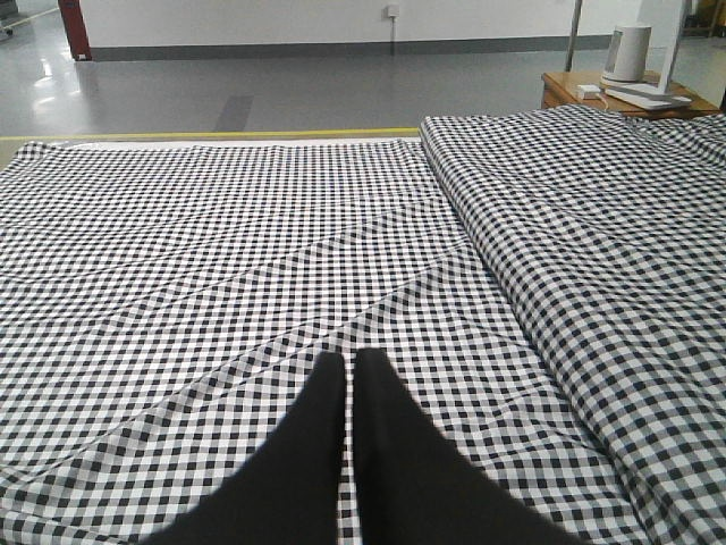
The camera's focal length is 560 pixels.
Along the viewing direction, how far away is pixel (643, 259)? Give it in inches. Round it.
Roughly 31in.
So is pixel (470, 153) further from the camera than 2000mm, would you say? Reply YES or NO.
NO
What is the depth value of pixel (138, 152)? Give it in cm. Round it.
That's 142cm.
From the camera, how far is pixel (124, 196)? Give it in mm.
The depth is 1194mm.
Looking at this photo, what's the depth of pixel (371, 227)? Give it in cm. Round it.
Approximately 105cm.
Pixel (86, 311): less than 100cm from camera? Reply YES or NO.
YES
